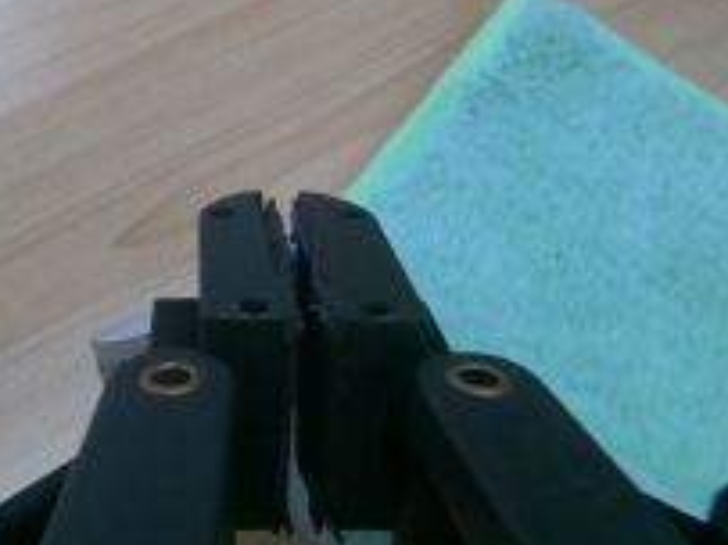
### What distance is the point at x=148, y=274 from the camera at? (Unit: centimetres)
Close to 17 centimetres.

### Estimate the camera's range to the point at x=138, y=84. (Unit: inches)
About 8 inches.

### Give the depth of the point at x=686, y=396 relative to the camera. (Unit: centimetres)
The depth is 19 centimetres.

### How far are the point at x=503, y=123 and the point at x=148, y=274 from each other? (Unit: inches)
About 4 inches apart.

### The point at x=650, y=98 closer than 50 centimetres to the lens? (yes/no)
Yes

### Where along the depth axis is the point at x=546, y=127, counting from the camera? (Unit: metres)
Roughly 0.22 metres from the viewpoint.

